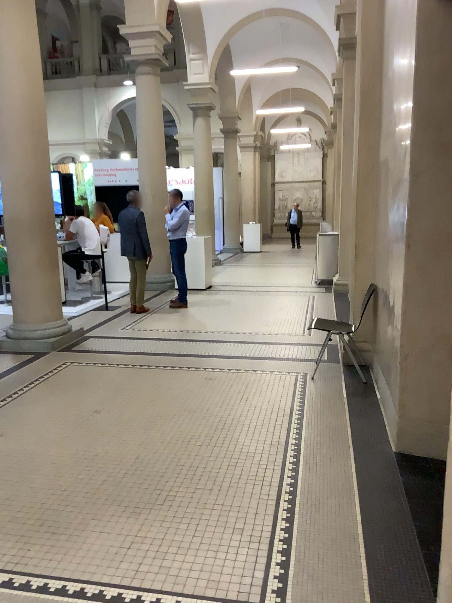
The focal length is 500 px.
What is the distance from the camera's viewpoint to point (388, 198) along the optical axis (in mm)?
4102

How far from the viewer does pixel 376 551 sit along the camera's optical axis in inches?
86.7

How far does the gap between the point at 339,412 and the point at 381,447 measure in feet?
1.97

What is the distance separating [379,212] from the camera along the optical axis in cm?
428

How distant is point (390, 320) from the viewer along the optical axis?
13.4ft

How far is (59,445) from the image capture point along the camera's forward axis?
3260mm

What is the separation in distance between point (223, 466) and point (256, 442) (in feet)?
1.20

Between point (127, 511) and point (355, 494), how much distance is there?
1.18 meters

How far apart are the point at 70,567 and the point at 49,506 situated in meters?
0.52

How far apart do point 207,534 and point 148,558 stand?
293 mm

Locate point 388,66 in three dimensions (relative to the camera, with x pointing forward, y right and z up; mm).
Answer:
(3654, 1178, 1704)

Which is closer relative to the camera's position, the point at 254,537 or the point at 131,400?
the point at 254,537

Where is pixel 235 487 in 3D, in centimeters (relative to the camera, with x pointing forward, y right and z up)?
(272, 5, -102)

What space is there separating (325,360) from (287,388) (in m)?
0.87

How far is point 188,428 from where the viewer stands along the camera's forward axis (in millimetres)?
3471

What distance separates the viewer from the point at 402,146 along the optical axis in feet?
12.6

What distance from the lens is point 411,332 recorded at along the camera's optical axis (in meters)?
2.98

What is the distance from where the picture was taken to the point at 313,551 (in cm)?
221

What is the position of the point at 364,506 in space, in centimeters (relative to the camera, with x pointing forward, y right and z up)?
(252, 69, -104)
